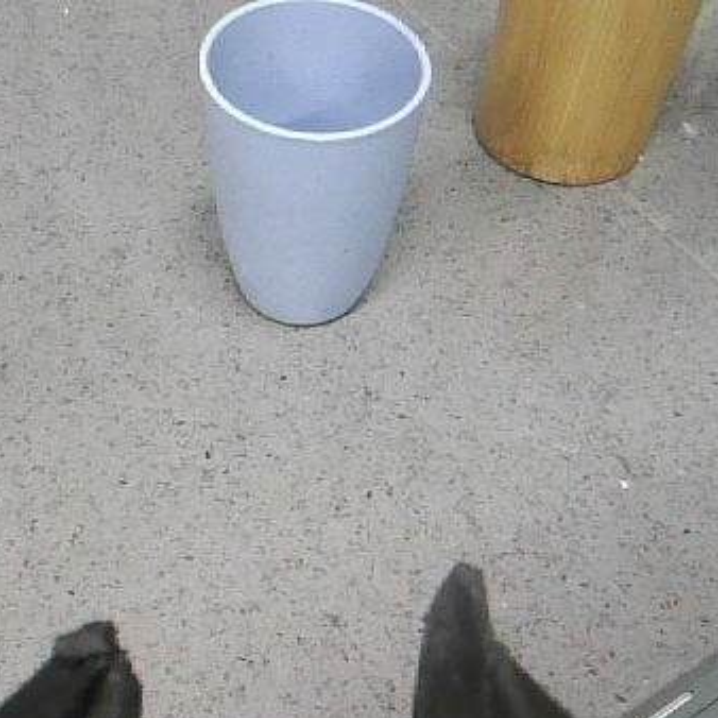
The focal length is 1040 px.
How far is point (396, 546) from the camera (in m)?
0.371
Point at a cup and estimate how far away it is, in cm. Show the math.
Position in the image: (315, 83)
Edges: (211, 162), (408, 162)
Span in the image = 408 - 211 = 197 px
True span: about 6.9 cm
Depth = focal length * true span / span in the image = 1040 * 6.9 / 197 = 36.4 cm
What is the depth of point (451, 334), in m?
0.429
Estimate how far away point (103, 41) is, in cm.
53.2
